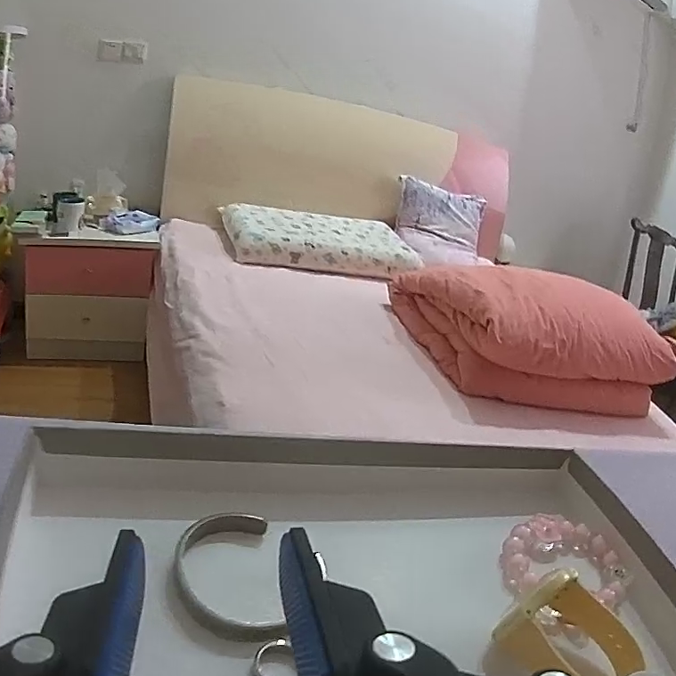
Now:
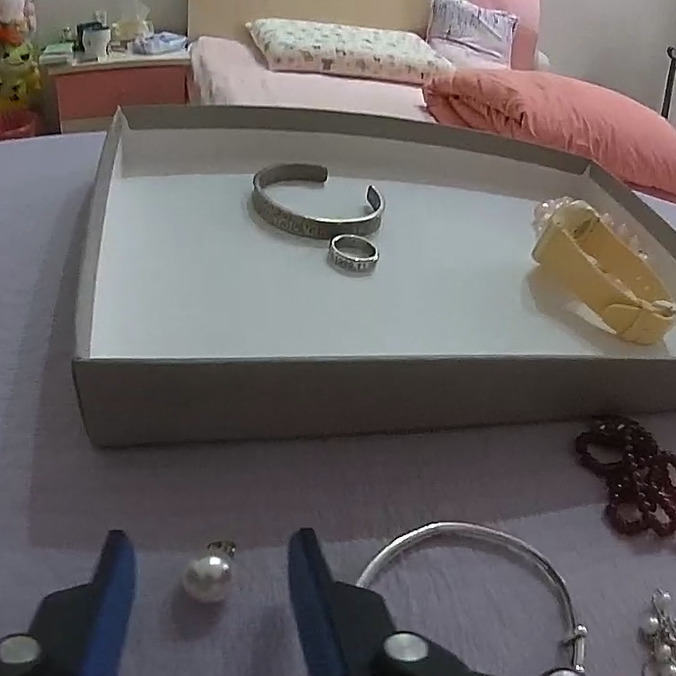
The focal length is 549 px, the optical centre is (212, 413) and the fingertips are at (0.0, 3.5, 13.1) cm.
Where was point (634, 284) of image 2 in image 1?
[605, 646]
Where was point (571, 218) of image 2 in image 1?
[544, 593]
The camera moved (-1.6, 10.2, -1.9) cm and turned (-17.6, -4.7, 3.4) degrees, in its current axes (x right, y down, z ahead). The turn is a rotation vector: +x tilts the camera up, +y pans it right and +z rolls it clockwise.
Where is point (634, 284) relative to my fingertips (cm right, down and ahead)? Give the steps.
Match in image 1: (605, 646)
Lens distortion: too large to triangulate
Depth by eye ≈ 21.8 cm
Right of the camera ≈ 22.1 cm
Down from the camera ≈ -6.8 cm
From the fingertips = (right, down, depth) − fingertips = (22.1, -6.8, 21.8) − (0.0, 3.5, 13.1) = (22.1, -10.3, 8.7) cm
Between the fingers? no
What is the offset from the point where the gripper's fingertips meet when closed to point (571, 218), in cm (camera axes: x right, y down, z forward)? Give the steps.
Match in image 1: (544, 593)
Lens distortion: too large to triangulate
Depth by eye ≈ 21.2 cm
Right of the camera ≈ 17.4 cm
Down from the camera ≈ -9.5 cm
From the fingertips = (right, down, depth) − fingertips = (17.4, -9.5, 21.2) − (0.0, 3.5, 13.1) = (17.4, -13.0, 8.1) cm
Between the fingers? no
